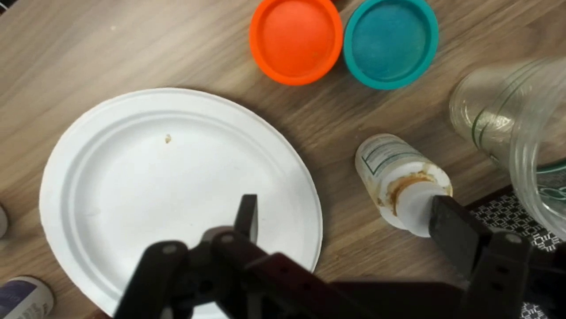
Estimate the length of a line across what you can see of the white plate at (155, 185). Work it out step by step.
Actual size ≈ 21.0 cm
Edge pixels: (40, 221), (304, 164)
Size in the image = √((304 - 40)² + (221 - 164)²) = 270 px
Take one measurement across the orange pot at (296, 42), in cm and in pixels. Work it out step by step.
Actual size ≈ 5.1 cm
Edge pixels: (249, 42), (342, 42)
Size in the image = 342 - 249 = 93 px
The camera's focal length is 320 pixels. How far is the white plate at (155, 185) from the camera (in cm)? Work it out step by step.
Distance from the camera = focal length · actual size / size in the image = 320 · 21.0 / 270 = 24.9 cm
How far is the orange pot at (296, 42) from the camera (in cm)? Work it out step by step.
Distance from the camera = focal length · actual size / size in the image = 320 · 5.1 / 93 = 17.5 cm
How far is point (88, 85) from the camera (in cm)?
24.2
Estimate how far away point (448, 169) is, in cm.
25.4
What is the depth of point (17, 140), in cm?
25.7
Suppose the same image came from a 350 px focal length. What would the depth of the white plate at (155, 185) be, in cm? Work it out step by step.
Distance from the camera = focal length · actual size / size in the image = 350 · 21.0 / 270 = 27.2 cm
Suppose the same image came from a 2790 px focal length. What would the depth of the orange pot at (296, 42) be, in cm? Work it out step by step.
Distance from the camera = focal length · actual size / size in the image = 2790 · 5.1 / 93 = 153.0 cm
